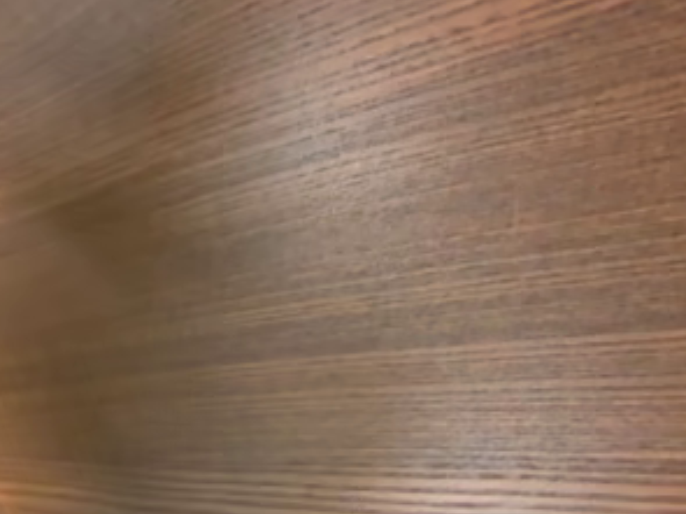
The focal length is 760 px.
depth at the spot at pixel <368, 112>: 229 mm.
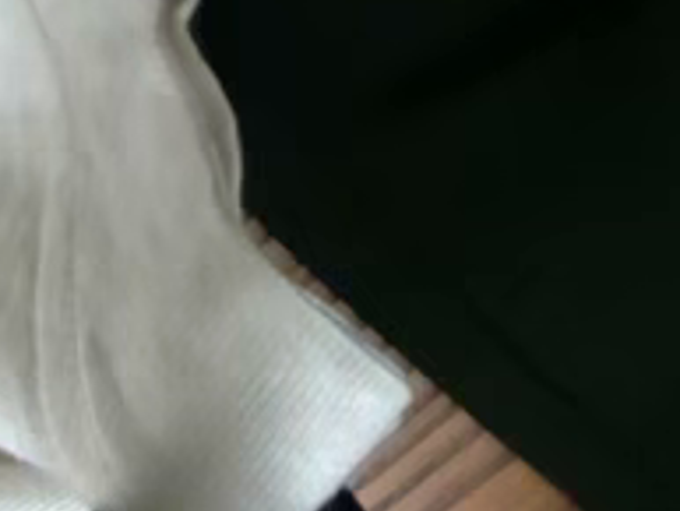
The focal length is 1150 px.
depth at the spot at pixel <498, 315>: 244 mm.
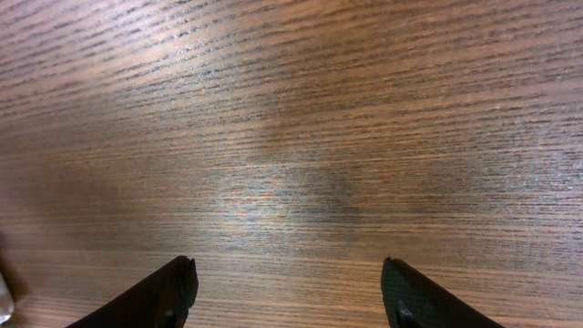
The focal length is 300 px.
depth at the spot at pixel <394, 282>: 86 mm.
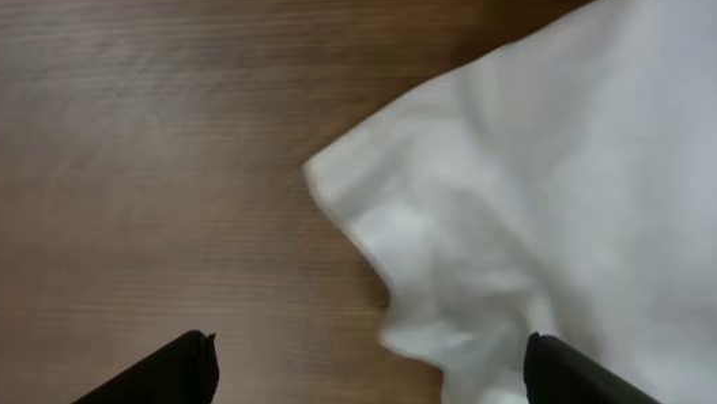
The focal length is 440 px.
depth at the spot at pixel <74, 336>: 163 mm.
